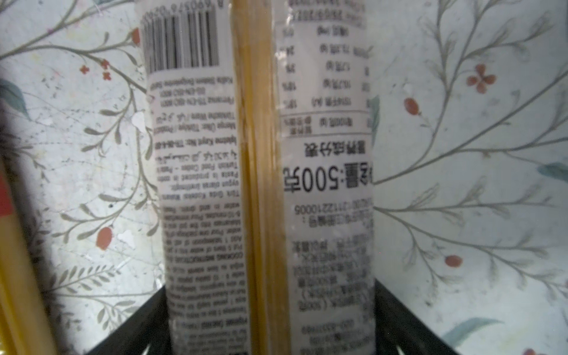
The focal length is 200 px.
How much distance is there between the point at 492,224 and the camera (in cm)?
9.3

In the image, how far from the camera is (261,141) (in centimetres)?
6.8

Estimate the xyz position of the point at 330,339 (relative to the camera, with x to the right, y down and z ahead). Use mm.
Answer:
(19, 54, 70)

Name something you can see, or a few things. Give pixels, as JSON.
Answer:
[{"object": "clear pack", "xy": [264, 147]}]

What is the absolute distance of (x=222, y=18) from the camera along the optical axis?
6.6cm

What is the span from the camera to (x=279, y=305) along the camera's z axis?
69mm

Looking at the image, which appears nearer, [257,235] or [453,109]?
[257,235]

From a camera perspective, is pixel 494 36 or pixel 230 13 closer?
pixel 230 13

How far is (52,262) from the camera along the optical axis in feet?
0.314

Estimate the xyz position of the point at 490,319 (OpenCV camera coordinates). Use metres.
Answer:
(0.104, 0.065, 0.096)

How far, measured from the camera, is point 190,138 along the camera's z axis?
0.225 feet

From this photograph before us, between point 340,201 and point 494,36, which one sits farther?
point 494,36

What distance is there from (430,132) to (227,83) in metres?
0.092

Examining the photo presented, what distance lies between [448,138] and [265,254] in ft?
0.314

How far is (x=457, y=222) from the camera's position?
0.307 feet

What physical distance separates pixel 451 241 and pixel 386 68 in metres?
0.082

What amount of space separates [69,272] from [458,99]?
198 millimetres

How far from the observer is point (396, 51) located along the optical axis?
0.090 m
